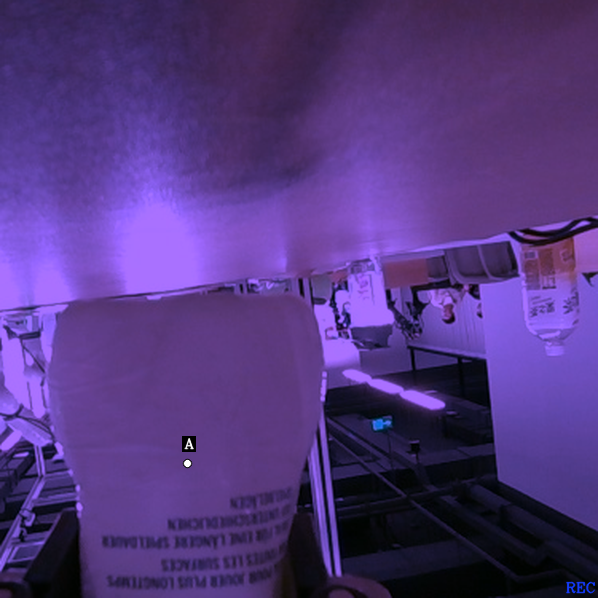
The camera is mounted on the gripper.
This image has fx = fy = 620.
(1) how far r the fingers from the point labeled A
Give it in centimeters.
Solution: ~5.4 cm
